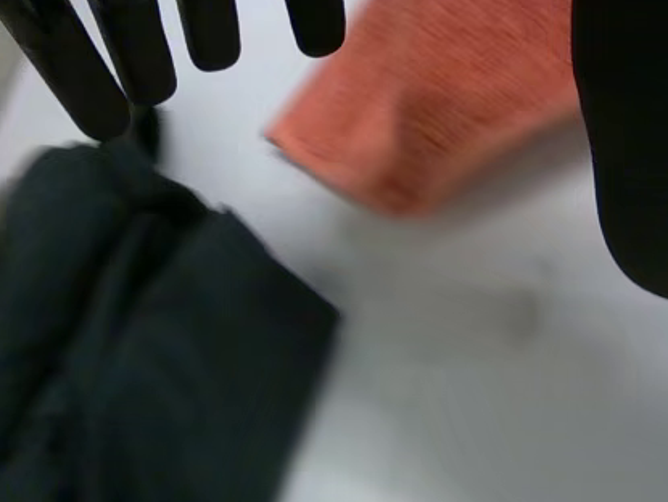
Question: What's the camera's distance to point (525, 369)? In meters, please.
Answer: 0.166 m

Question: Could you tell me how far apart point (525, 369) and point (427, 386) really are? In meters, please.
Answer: 0.028 m

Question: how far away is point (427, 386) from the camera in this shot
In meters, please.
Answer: 0.178 m

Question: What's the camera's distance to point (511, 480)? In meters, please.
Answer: 0.157 m

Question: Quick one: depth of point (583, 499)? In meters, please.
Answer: 0.148 m

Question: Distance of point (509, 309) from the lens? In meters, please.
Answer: 0.173 m

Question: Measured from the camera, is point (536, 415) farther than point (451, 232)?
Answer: No

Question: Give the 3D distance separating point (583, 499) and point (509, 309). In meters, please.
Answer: 0.050 m

